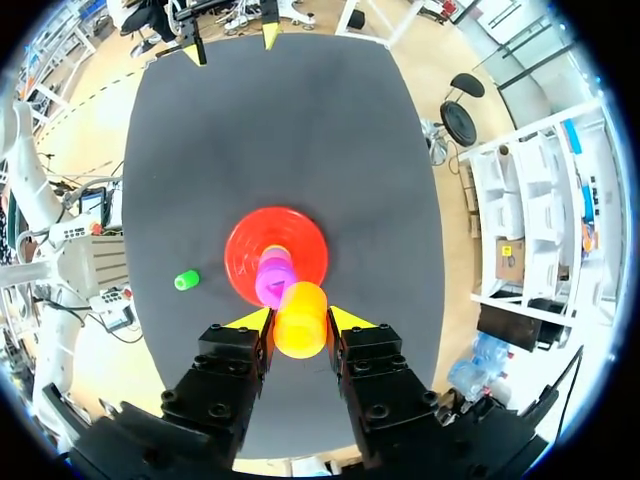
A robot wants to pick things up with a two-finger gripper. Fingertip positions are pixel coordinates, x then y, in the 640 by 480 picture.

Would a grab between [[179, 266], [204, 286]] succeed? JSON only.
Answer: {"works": true}

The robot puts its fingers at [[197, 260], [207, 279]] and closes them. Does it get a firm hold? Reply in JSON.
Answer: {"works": false, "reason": "misses"}

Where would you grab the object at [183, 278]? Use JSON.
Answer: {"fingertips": [[183, 266], [195, 291]]}

